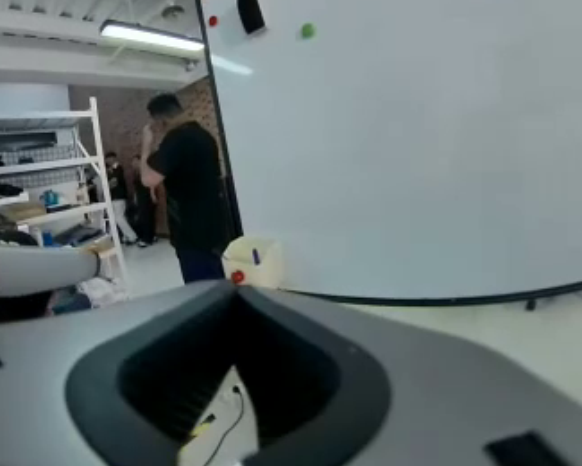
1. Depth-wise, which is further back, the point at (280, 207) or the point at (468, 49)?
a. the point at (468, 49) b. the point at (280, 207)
b.
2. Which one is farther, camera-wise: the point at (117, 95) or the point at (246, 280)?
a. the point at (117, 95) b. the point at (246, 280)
a.
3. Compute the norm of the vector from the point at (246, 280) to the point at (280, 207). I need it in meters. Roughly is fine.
0.2m
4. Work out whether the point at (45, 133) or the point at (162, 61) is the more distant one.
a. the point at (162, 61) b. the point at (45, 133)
a.
